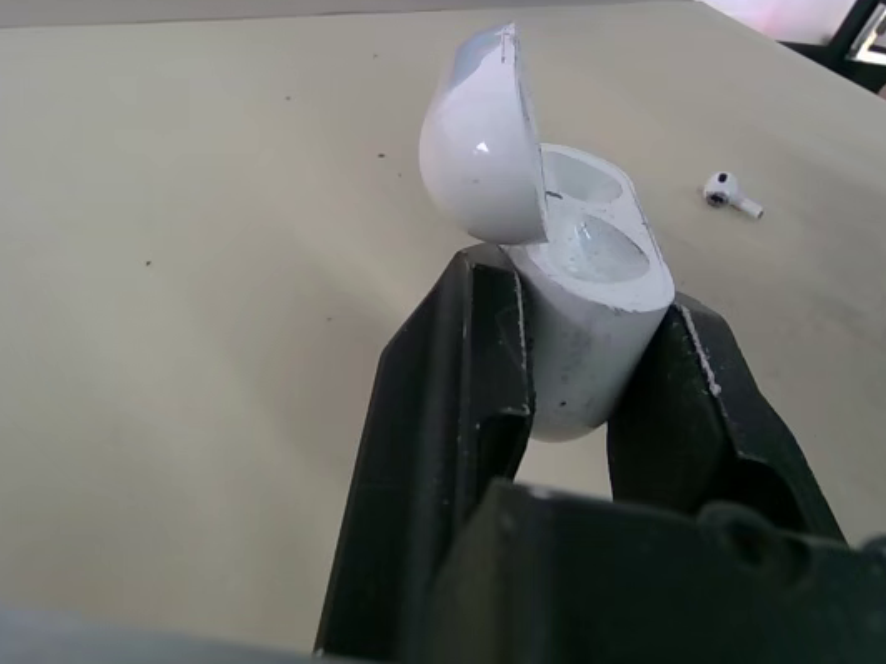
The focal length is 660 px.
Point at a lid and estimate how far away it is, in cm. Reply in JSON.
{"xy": [480, 155], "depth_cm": 6.3}
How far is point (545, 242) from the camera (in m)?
0.076
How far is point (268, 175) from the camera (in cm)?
22.4
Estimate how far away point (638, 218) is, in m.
0.089
